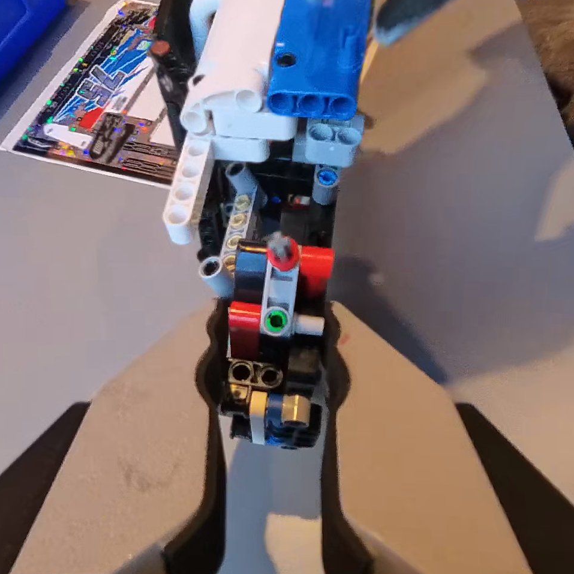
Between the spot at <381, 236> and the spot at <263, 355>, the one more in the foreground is the spot at <263, 355>.
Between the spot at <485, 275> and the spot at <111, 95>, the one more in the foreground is the spot at <485, 275>.
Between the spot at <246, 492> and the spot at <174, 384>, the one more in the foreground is the spot at <174, 384>.
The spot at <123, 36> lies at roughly 369 mm from the camera.
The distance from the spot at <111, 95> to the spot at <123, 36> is 61 mm.
